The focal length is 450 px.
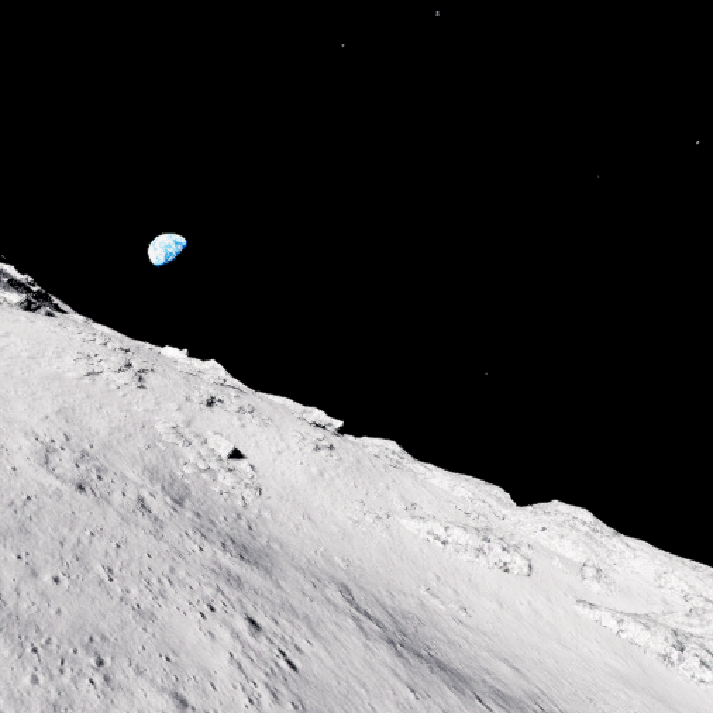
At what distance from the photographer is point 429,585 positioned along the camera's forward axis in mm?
34142

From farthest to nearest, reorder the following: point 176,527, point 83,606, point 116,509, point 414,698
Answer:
point 176,527 → point 116,509 → point 414,698 → point 83,606

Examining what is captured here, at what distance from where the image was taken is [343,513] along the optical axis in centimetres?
3843

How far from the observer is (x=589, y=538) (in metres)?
54.3

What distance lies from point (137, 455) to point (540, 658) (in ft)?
99.0

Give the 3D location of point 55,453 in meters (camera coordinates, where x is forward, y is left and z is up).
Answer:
(24.18, 17.10, -5.58)

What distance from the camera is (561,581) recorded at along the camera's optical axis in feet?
142

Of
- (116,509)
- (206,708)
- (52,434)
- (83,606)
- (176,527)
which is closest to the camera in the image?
(206,708)

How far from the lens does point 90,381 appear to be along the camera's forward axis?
120 ft

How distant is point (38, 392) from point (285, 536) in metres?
20.7

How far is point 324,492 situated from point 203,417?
43.0 feet

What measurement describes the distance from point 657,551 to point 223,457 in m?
55.1

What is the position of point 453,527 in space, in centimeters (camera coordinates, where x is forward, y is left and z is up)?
(4204, -867, -1599)

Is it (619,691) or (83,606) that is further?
(619,691)

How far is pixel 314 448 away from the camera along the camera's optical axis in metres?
47.0

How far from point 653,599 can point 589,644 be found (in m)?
15.7

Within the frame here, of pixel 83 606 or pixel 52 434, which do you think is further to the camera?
pixel 52 434

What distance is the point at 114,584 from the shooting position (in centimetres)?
1554

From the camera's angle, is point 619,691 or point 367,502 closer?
point 619,691

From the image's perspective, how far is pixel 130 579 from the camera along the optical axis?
16.2m

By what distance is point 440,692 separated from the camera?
20.2 metres

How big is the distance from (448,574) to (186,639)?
27.1 meters

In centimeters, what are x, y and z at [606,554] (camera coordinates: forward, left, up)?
(5197, -2747, -2227)
